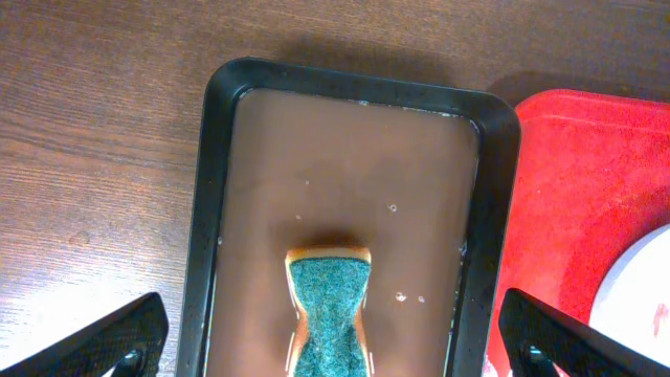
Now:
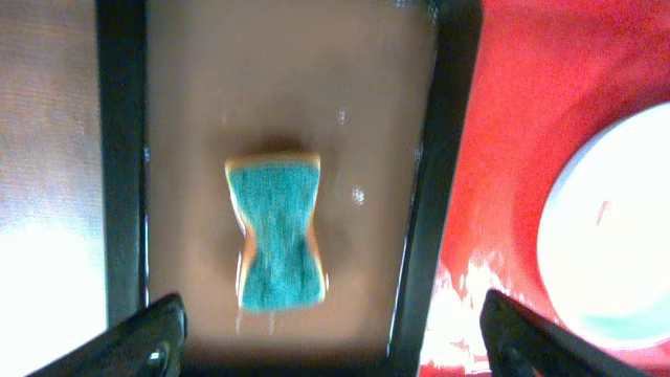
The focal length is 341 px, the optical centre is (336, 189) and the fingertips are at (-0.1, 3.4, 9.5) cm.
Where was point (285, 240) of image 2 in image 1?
[335, 328]
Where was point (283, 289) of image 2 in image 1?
[331, 376]
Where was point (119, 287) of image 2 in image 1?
[186, 361]
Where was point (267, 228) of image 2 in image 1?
[320, 316]
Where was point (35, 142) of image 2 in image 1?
[133, 227]
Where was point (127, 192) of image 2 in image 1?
[202, 270]
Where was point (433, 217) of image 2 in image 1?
[478, 313]
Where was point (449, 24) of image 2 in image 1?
[490, 136]
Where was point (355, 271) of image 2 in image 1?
[400, 363]
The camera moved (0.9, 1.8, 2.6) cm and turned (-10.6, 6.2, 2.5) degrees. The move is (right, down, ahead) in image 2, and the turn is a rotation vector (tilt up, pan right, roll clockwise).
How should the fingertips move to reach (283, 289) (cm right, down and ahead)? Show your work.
Same point in image 1: (331, 376)
Lens distortion: small
With the camera's turn undone = (331, 376) rotated by (10.6, -6.2, -2.5) degrees = (302, 302)
Disparity in x = 302 - 283 = 19 px
Pixels from centre = 302 - 336 = -34 px
Depth = (focal length * move right - pixels from centre * move ahead) / disparity = (341 * 0.9 - (-34) * 2.6) / 19 = (306.9 - (-88.4)) / 19 = 395.3 / 19 = 20.8 cm
Right of the camera = (x - centre x) * depth / focal length = (283 - 336) * 20.8 / 341 = -3.2 cm
Down from the camera = (y - centre y) * depth / focal length = (289 - 189) * 20.8 / 341 = 6.1 cm
From the fingertips = (right, down, depth) - fingertips = (-3.2, 6.1, 20.8) - (-0.1, 3.4, 9.5) = (-3.1, 2.7, 11.3) cm
Would closing now pinch that exact spot? no
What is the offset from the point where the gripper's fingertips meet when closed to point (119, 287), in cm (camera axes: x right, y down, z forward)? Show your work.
Same point in image 1: (186, 361)
Lens distortion: small
With the camera's turn undone = (186, 361) rotated by (10.6, -6.2, -2.5) degrees = (159, 301)
Disparity in x = 159 - 119 = 40 px
Pixels from centre = 159 - 336 = -177 px
Depth = (focal length * move right - pixels from centre * move ahead) / disparity = (341 * 0.9 - (-177) * 2.6) / 40 = (306.9 - (-460.2)) / 40 = 767.1 / 40 = 19.2 cm
Right of the camera = (x - centre x) * depth / focal length = (119 - 336) * 19.2 / 341 = -12.2 cm
Down from the camera = (y - centre y) * depth / focal length = (287 - 189) * 19.2 / 341 = 5.5 cm
From the fingertips = (right, down, depth) - fingertips = (-12.2, 5.5, 19.2) - (-0.1, 3.4, 9.5) = (-12.1, 2.1, 9.7) cm
Would closing now pinch that exact spot? no
